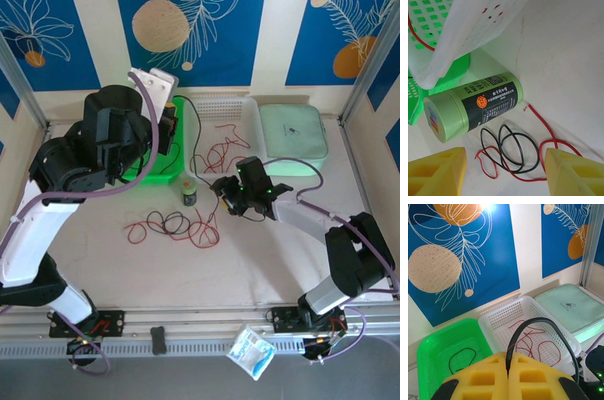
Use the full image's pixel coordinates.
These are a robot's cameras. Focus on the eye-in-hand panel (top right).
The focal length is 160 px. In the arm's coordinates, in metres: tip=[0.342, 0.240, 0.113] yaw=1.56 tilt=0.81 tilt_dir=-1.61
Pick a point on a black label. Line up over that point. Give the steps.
Black label: pixel (475, 106)
Going straight down, the gripper lands at: (579, 102)
Gap right in the picture ≈ -0.070 m
Gap up in the picture ≈ -0.005 m
Picture right, in the arm's axes = (cos(yaw), sin(yaw)) = (cos(1.56), sin(1.56)) = (0.011, 1.000)
Picture up, in the arm's axes = (-sin(yaw), cos(yaw)) = (-1.000, 0.011)
Move = gap right * picture right + gap up * picture up = -0.070 * (0.011, 1.000) + (-0.005) * (-1.000, 0.011) = (0.004, -0.070) m
Target = tip + move = (0.342, 0.240) + (0.004, -0.070) = (0.346, 0.170) m
Length of the move = sqrt(0.004^2 + (-0.070)^2) = 0.070 m
Lined up to begin with (within 0.02 m)? 0.070 >= 0.02, so no
